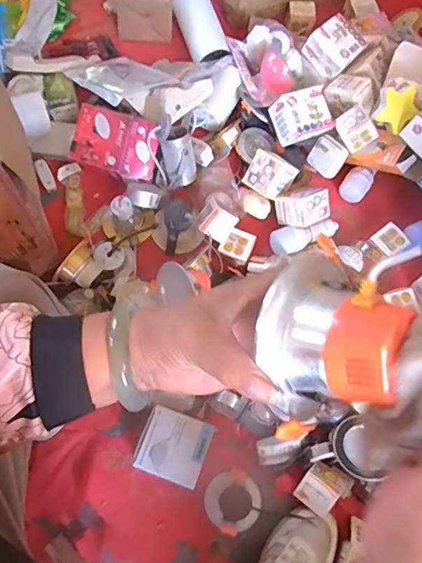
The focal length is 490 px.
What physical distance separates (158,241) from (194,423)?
0.332 metres

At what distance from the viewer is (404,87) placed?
884 millimetres

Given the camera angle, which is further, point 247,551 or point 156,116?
point 156,116

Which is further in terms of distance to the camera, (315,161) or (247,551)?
(315,161)

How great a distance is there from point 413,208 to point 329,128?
220 millimetres

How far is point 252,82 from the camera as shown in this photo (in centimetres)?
95.8

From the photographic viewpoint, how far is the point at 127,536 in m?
0.733

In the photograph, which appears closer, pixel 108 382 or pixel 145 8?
pixel 108 382

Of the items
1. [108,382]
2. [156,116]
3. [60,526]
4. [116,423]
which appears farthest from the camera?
[156,116]

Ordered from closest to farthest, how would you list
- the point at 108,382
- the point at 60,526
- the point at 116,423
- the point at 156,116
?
the point at 108,382 < the point at 60,526 < the point at 116,423 < the point at 156,116

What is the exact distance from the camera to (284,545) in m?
0.703

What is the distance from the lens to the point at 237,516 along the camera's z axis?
0.730 m

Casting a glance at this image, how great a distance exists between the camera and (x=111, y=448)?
2.568ft

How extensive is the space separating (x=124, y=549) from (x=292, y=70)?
873 millimetres

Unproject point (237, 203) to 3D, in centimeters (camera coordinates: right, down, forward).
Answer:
(4.5, -14.1, 90.2)

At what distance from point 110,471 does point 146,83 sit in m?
0.670

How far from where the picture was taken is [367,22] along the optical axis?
96.8cm

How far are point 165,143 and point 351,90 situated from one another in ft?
1.141

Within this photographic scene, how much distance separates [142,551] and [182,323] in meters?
0.597

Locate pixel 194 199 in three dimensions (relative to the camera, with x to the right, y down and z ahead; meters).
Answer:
(-0.034, -0.151, 0.919)

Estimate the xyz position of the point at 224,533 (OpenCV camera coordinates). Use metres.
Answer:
(0.020, 0.392, 0.750)

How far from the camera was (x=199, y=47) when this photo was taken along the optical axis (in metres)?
0.991

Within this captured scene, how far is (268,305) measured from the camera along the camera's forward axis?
25.9cm
